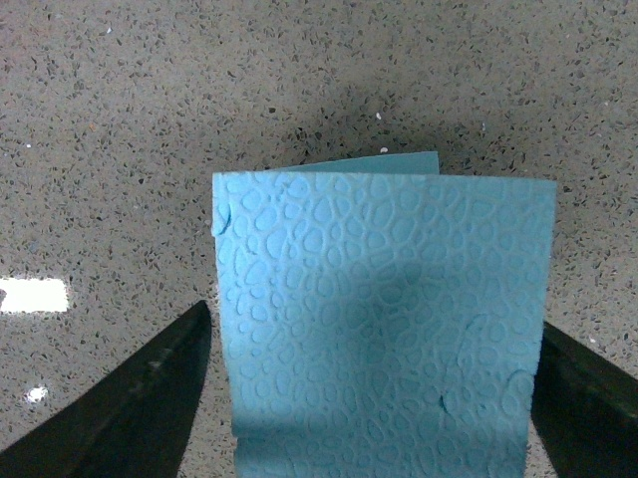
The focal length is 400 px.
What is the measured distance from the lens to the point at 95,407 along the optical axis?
0.211 ft

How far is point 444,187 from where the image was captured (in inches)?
2.80

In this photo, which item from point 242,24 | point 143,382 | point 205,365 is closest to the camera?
point 143,382

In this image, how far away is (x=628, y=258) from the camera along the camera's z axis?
19.1 cm

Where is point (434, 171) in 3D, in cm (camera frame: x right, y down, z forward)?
(3.9, -2.5, 13.4)

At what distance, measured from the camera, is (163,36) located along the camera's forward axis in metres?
0.185

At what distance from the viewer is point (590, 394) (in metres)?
0.072

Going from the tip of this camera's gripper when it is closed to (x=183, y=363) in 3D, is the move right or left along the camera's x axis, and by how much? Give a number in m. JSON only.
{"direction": "left", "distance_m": 0.038}

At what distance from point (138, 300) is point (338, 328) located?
0.516ft

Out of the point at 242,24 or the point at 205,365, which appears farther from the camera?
the point at 242,24

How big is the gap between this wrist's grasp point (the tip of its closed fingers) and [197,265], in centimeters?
11.8

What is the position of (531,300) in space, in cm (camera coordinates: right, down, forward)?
(4.0, 1.0, 7.3)

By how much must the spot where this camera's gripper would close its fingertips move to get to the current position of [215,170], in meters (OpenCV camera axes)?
(-0.060, -0.054, 0.090)

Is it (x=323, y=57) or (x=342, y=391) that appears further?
(x=323, y=57)

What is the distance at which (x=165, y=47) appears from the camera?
0.607 feet

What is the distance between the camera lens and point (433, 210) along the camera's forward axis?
72 millimetres

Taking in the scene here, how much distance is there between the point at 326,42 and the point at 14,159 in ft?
0.530

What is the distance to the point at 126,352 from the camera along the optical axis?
0.667ft

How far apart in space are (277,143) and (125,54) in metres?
0.083

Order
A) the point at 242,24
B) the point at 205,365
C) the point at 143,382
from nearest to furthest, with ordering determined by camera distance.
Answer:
1. the point at 143,382
2. the point at 205,365
3. the point at 242,24

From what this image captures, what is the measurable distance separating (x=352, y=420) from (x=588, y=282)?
6.74 inches

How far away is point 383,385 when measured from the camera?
7.6cm

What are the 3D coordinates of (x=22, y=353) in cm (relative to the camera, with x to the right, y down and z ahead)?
(-15.4, 5.6, 20.5)

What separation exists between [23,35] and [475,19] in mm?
210

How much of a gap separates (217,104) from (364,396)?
0.157 m

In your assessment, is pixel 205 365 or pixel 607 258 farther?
pixel 607 258

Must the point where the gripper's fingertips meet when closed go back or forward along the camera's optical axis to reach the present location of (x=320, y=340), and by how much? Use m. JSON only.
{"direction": "back", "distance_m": 0.026}
